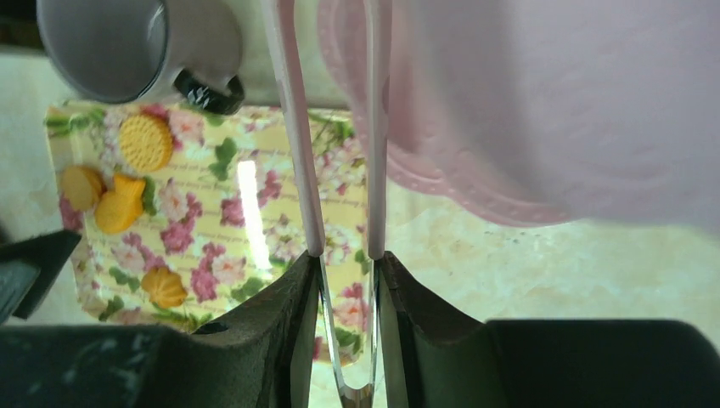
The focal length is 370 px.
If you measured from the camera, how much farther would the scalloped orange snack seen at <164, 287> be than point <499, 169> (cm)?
9.2 cm
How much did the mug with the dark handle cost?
The photo can't show what the mug cost.
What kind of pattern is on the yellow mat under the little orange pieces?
The mat has a floral pattern with pink flowers and green leaves.
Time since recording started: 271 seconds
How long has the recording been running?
The recording has been running for 271 seconds.
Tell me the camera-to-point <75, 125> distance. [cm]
32.8 cm
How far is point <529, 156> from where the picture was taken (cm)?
24.2 cm
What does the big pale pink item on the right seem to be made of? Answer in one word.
Plastic
